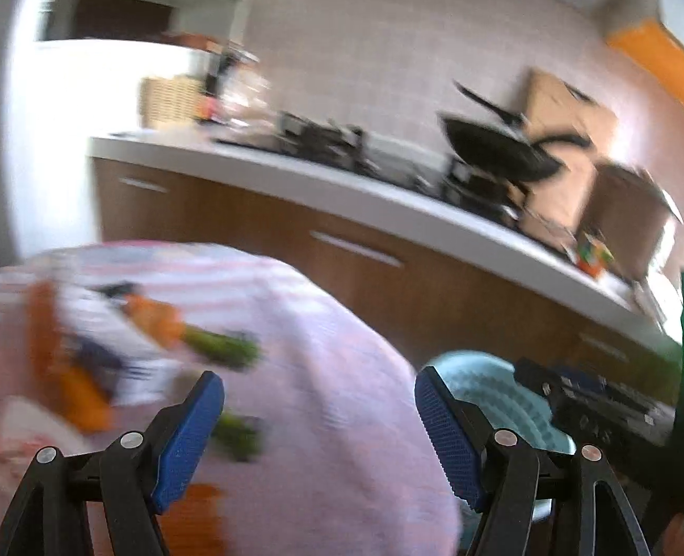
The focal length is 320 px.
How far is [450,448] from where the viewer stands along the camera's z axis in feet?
0.266

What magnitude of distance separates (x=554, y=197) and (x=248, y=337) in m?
0.943

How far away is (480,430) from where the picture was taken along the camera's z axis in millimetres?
77

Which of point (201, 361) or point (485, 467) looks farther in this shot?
point (201, 361)

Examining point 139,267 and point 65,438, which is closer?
point 65,438

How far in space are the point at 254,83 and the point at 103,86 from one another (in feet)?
1.723

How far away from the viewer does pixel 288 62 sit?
912mm

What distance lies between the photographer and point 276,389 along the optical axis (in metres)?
0.268

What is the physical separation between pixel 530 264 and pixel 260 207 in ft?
1.455

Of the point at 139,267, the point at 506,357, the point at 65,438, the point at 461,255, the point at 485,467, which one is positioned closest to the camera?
the point at 485,467

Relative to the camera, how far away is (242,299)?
35.4cm

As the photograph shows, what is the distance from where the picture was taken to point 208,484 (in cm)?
17.6

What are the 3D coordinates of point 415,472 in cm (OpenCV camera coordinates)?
(6.4, 16.1, 22.9)

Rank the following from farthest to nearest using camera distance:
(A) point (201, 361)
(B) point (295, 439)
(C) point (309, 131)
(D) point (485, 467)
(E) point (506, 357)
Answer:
1. (C) point (309, 131)
2. (E) point (506, 357)
3. (A) point (201, 361)
4. (B) point (295, 439)
5. (D) point (485, 467)

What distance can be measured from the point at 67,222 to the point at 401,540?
88.9 centimetres

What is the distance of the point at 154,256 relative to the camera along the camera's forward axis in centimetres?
37.1

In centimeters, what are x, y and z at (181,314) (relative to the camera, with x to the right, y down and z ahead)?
(-16.8, 3.8, 30.7)

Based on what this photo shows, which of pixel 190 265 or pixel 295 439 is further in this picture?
pixel 190 265

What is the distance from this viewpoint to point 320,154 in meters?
0.608

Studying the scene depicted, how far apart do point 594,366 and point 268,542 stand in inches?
24.50

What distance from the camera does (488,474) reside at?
0.207ft

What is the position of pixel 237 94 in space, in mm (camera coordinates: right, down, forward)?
(-325, -596, 879)

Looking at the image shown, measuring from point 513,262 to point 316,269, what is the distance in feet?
1.063
